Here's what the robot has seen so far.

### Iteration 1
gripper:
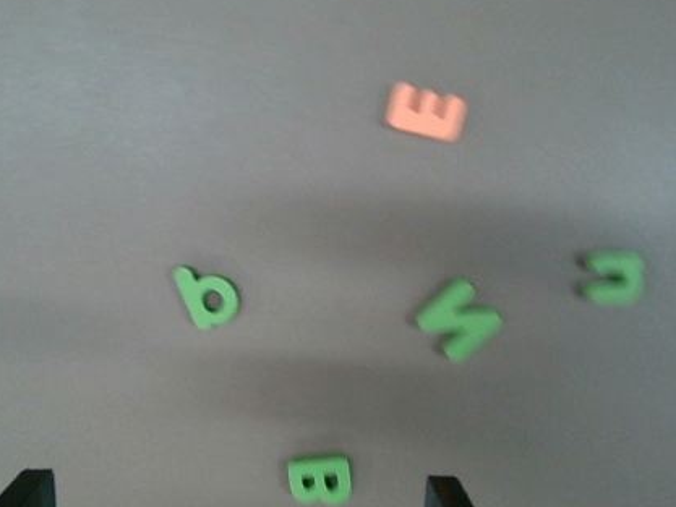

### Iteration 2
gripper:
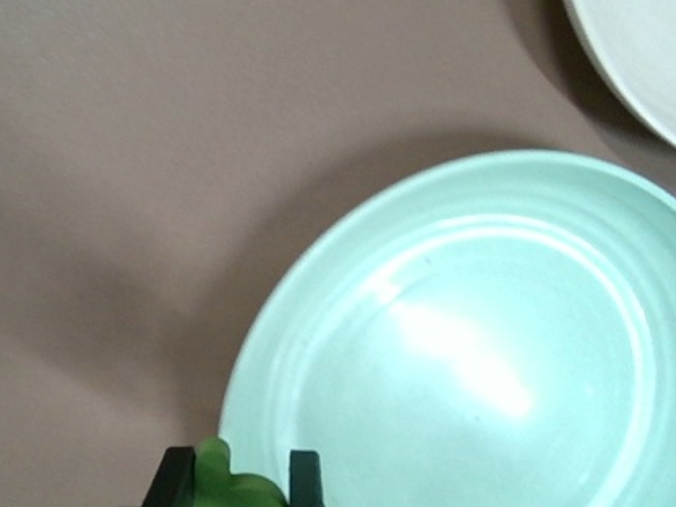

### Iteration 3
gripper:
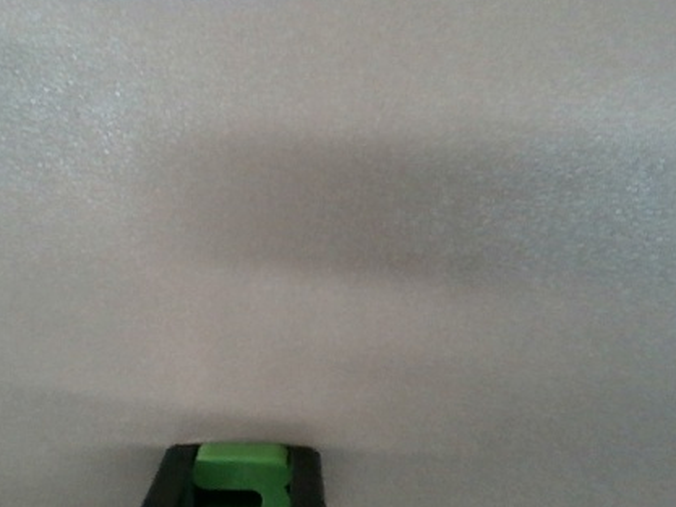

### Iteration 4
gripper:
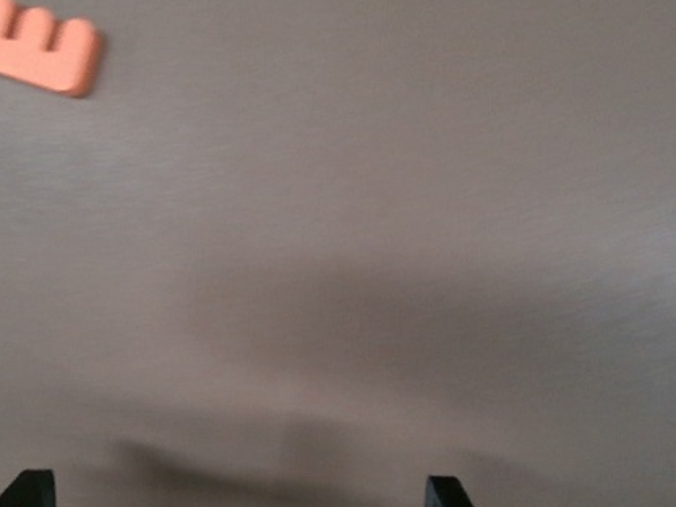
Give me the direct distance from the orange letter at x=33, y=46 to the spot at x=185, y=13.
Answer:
~42 millimetres
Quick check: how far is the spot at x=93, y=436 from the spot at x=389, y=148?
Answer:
~118 millimetres
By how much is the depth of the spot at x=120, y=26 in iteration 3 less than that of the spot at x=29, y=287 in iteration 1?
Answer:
167 millimetres
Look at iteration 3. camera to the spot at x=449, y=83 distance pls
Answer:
~145 millimetres
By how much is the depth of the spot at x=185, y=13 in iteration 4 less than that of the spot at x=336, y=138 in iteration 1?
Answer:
133 millimetres
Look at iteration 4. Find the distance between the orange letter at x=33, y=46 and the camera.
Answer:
~164 millimetres
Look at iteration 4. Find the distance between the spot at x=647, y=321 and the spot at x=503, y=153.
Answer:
~62 millimetres
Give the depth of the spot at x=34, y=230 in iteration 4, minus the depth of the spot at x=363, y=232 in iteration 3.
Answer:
23 millimetres
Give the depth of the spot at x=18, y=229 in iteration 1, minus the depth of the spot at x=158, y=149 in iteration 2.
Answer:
102 millimetres
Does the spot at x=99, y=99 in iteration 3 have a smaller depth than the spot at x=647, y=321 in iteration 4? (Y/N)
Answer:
Y
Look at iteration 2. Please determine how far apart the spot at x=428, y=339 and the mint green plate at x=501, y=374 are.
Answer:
~34 millimetres
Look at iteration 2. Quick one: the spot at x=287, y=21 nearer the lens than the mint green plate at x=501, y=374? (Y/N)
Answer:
Y
